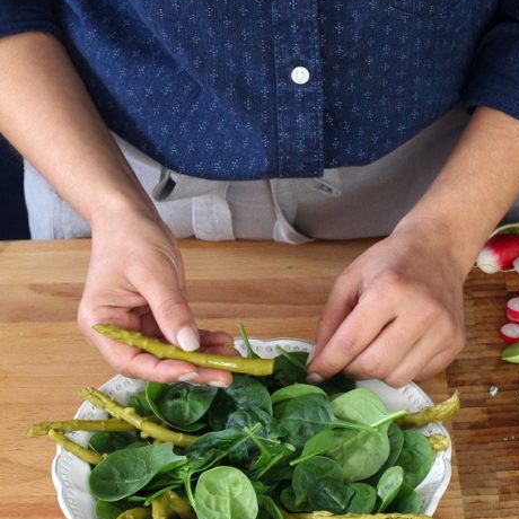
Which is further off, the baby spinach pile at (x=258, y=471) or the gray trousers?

The gray trousers

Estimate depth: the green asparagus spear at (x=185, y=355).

119.4cm

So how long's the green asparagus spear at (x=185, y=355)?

12.3cm

